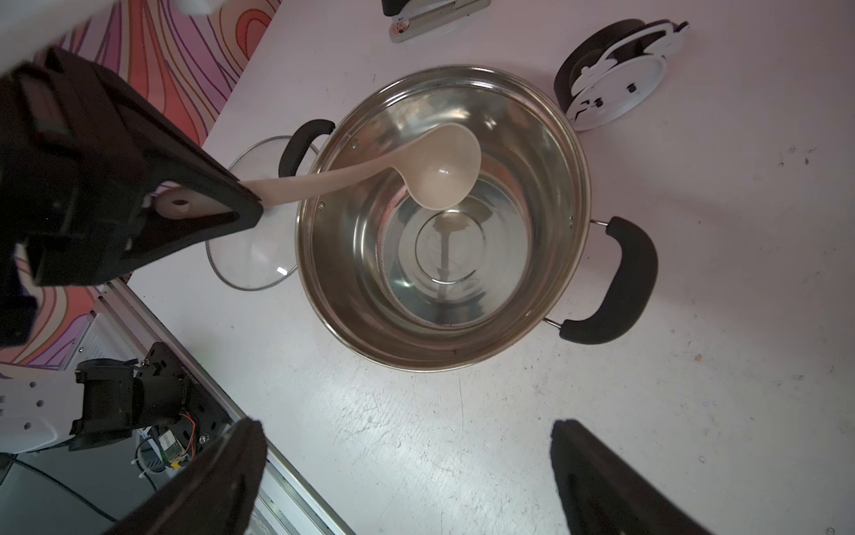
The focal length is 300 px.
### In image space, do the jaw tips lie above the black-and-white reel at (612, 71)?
no

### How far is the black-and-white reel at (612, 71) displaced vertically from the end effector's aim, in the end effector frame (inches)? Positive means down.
-4.5

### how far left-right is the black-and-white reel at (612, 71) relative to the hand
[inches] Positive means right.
6.9

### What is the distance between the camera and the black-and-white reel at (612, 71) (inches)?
10.4

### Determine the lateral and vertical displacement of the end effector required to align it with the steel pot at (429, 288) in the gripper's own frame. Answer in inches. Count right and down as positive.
[0.7, 3.9]

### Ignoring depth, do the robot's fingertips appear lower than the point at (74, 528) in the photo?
no

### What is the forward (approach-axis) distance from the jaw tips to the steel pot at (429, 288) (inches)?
10.2

